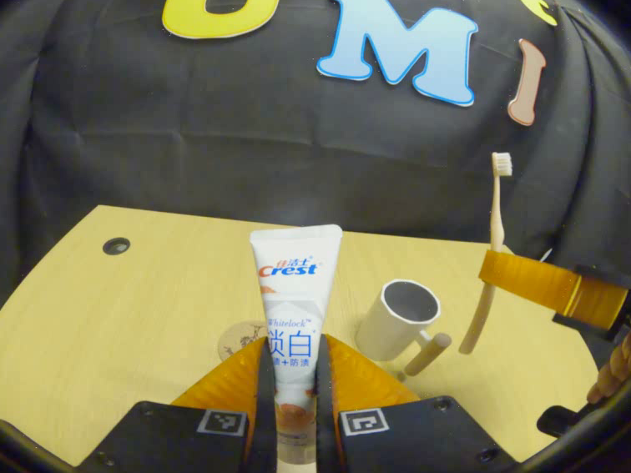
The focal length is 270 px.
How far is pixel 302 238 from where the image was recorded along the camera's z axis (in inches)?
4.31

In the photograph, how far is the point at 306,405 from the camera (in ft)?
0.35

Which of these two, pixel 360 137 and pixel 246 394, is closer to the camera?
pixel 246 394

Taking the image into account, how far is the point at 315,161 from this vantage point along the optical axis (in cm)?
64.7

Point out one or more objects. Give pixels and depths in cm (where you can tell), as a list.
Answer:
- pale wooden desktop (112, 319): 29.9 cm
- toothbrush (497, 223)
- dark printed motif (244, 339)
- peg-like wooden handle (427, 354): 25.6 cm

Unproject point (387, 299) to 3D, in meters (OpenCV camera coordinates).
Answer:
(0.098, 0.096, 0.341)

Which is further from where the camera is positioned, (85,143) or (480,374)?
(85,143)

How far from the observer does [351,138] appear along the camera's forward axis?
0.62 m

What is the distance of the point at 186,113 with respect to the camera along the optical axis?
53.7 cm

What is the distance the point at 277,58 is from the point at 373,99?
25.8cm

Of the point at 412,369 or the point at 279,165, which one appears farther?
the point at 279,165

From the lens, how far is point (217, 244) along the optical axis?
51.7 centimetres

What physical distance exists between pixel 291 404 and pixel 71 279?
0.48m

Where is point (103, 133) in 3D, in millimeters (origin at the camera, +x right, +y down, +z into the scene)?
(-584, -325, 514)

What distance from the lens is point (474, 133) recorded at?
23.65 inches

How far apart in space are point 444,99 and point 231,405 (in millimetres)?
763

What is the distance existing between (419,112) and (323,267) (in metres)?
0.65

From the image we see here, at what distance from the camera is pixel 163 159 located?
0.59 m
